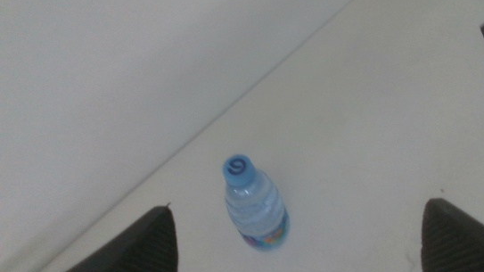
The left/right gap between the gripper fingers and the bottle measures 0.04 m left.
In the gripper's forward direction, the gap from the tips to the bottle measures 0.28 m.
